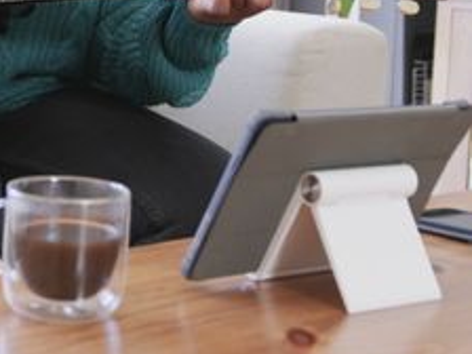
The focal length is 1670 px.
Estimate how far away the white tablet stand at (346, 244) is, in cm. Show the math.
Opposite edges: (250, 278), (437, 278)
True size ≈ 13.7 cm
Size in pixels = 437 - 250 = 187 px
Distance = focal length * true size / size in pixels = 1670 * 13.7 / 187 = 122.3 cm
